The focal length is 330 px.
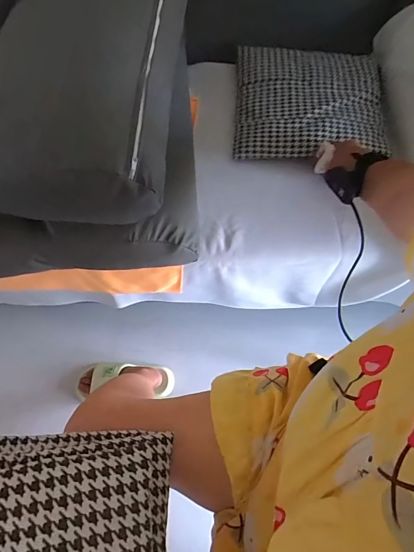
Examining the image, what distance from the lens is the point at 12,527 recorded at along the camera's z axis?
0.28 meters

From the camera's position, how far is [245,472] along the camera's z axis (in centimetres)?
39.6

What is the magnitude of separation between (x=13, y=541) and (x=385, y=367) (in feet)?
1.08

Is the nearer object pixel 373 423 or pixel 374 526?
pixel 374 526

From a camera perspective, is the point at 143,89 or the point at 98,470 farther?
the point at 143,89

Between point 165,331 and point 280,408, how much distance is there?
0.64m

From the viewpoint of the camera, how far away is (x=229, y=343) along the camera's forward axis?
3.358ft

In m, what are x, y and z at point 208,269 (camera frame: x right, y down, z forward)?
(0.004, -0.015, 0.720)

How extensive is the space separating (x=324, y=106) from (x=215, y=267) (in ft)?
1.46

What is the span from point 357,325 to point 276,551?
745 millimetres

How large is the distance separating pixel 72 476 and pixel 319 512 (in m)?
0.21

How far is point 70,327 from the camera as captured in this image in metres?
0.97

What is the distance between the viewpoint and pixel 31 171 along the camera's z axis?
0.40 meters

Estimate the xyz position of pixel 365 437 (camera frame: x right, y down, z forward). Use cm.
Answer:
(11.0, 11.3, 23.3)

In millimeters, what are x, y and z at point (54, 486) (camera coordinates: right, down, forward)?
(-135, 186, 296)

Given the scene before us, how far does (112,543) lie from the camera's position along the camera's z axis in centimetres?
28.4

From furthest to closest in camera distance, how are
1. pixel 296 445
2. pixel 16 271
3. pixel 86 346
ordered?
pixel 86 346 → pixel 16 271 → pixel 296 445

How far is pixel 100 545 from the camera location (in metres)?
0.28

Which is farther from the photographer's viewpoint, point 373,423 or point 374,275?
point 374,275

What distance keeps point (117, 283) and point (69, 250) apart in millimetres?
202

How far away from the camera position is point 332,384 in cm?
28.6

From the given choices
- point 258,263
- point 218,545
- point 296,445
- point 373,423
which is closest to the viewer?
point 373,423

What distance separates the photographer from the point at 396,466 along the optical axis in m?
0.19
